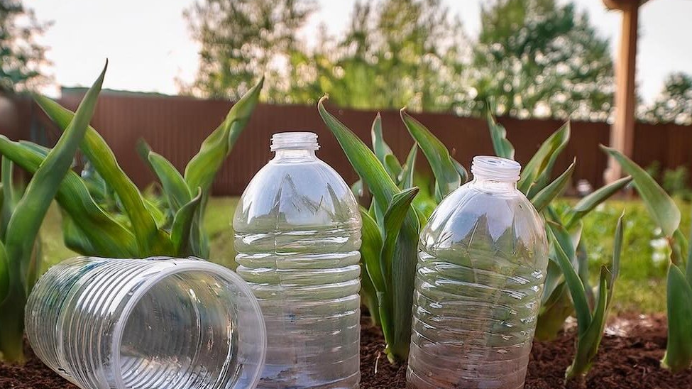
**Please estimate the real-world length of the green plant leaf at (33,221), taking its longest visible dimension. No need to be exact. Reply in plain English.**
It's about 258mm long.

